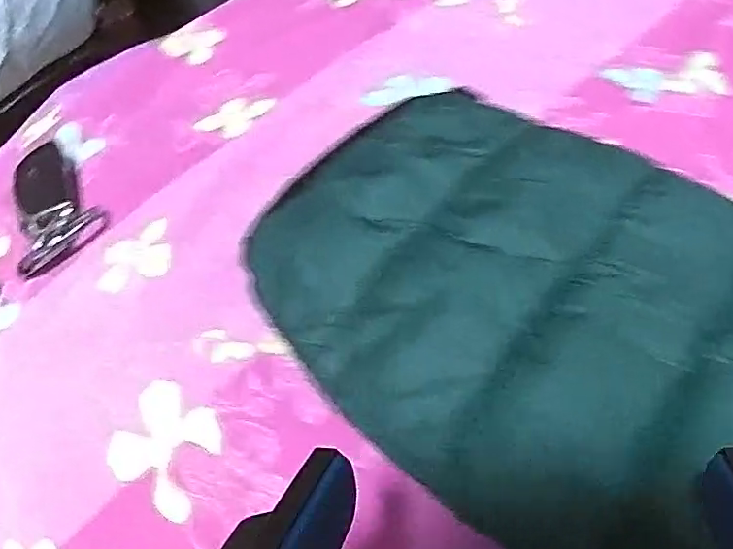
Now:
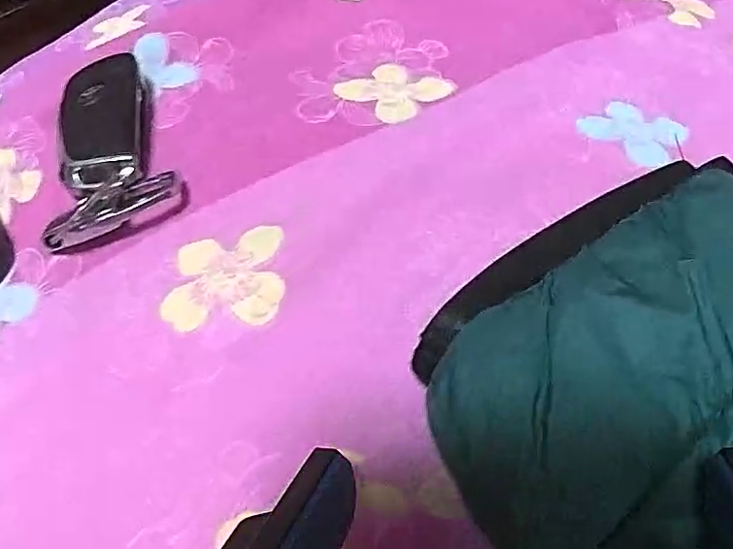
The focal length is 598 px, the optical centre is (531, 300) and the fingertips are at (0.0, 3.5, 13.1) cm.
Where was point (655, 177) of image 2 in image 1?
[388, 115]
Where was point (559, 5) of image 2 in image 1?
[353, 20]
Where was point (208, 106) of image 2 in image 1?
[113, 160]
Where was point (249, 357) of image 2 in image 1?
[156, 295]
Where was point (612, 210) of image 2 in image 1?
[352, 140]
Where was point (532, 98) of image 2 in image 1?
[325, 93]
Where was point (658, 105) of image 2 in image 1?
[427, 69]
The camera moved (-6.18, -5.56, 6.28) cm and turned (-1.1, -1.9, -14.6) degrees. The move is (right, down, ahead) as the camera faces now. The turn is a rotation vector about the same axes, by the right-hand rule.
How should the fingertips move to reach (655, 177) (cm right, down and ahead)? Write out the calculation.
In image 1: (388, 115)
Lens distortion: small
Without the rotation = (388, 115) rotated by (1.1, 1.9, 14.6) degrees = (460, 76)
Disparity in x = 460 - 655 = -195 px
Pixels from centre = 460 - 531 = -71 px
Depth = (focal length * move right - pixels from centre * move ahead) / disparity = (598 * (-6.18) - (-71) * 6.28) / (-195) = (-3695.64 - (-445.88)) / (-195) = -3249.76 / (-195) = 16.7 cm
Right of the camera ≈ 3.6 cm
Down from the camera ≈ -3.6 cm
Offset = (right, down, depth) - fingertips = (3.6, -3.6, 16.7) - (0.0, 3.5, 13.1) = (3.6, -7.1, 3.6) cm
Would closing now pinch that exact spot? no
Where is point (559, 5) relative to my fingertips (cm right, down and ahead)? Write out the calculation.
In image 1: (353, 20)
Lens distortion: too large to triangulate
Depth by eye ≈ 25.2 cm
Right of the camera ≈ 1.3 cm
Down from the camera ≈ -13.6 cm
Offset = (right, down, depth) - fingertips = (1.3, -13.6, 25.2) - (0.0, 3.5, 13.1) = (1.3, -17.1, 12.1) cm
Would closing now pinch that exact spot? no
